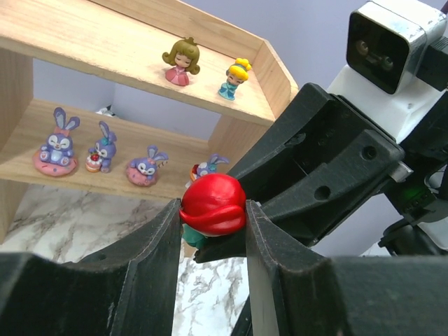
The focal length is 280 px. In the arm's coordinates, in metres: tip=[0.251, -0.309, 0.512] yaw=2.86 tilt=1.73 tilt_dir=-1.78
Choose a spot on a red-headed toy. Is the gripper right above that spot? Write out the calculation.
Red-headed toy: pixel (213, 204)
Where the gripper would land: (214, 205)
Error right in the image ≈ -0.005 m
Error up in the image ≈ -0.011 m
Image right, in the arm's axes = (cos(yaw), sin(yaw)) = (cos(2.86), sin(2.86)) = (-0.961, 0.278)
Image up, in the arm's axes = (-sin(yaw), cos(yaw)) = (-0.278, -0.961)
Move = error right · image right + error up · image up = -0.005 · (-0.961, 0.278) + (-0.011) · (-0.278, -0.961) = (0.008, 0.009) m
New position = tip + move = (0.251, -0.309) + (0.008, 0.009) = (0.259, -0.300) m
Length of the move = √(0.008² + 0.009²) = 0.012 m
Lined up (within 0.02 m)? 0.012 < 0.02, so yes
